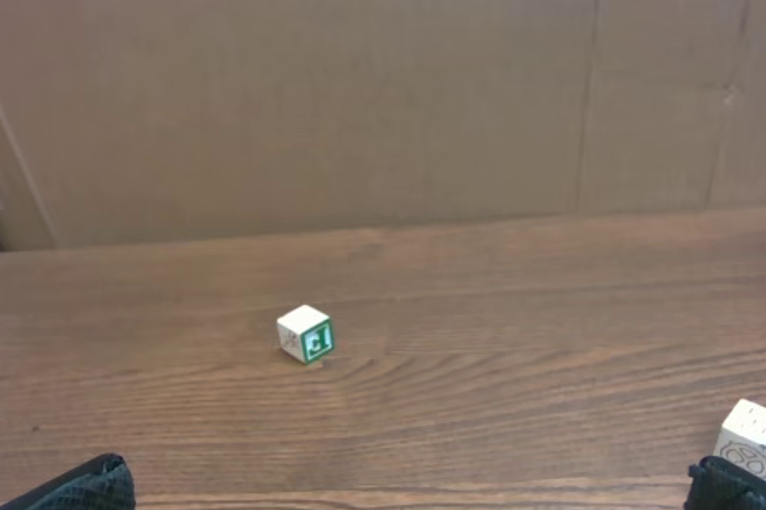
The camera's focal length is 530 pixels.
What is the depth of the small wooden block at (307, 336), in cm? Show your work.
True size ≈ 4.1 cm
Opposite edges: (294, 309), (318, 358)
Size in the image = √((318 − 294)² + (358 − 309)²) = 55 px
Depth = focal length × true size ÷ size in the image = 530 × 4.1 ÷ 55 = 39.5 cm
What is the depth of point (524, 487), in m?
0.291
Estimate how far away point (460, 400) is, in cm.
35.5
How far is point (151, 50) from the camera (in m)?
0.550
